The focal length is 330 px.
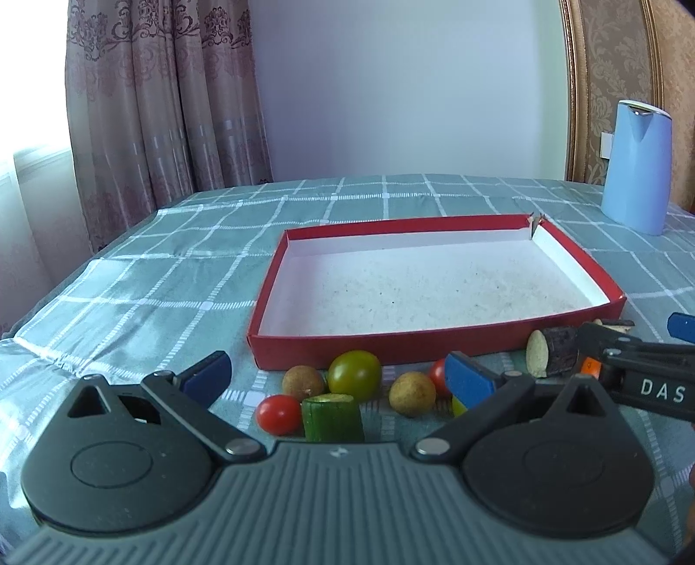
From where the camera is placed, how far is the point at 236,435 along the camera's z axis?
65mm

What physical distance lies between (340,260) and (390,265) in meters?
0.058

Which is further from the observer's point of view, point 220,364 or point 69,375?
point 69,375

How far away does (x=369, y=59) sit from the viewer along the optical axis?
3.436 ft

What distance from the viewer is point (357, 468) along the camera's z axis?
0.055 m

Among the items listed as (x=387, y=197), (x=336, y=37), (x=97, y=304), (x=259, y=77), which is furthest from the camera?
(x=259, y=77)

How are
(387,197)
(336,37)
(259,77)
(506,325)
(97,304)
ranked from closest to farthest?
(506,325)
(97,304)
(387,197)
(336,37)
(259,77)

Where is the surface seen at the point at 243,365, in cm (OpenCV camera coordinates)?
(-7.6, 7.1, 24.2)

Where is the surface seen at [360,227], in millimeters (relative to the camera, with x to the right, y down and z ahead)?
(25, -56, 382)

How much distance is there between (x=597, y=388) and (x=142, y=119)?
111.0 cm

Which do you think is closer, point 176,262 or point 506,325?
point 506,325

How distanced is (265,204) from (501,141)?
93.9cm

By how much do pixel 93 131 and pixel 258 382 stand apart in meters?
0.935

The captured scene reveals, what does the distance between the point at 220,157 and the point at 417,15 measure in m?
0.974

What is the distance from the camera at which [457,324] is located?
0.262 metres

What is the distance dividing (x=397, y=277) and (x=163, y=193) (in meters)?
0.878

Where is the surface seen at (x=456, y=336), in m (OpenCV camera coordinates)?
(0.081, 0.042, 0.211)

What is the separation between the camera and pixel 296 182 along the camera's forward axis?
743mm

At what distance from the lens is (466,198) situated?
55.1cm

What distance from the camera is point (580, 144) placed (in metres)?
0.806

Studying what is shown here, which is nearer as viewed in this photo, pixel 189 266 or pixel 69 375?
pixel 69 375

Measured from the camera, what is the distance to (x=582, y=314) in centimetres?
20.4

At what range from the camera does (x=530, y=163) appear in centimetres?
101.5
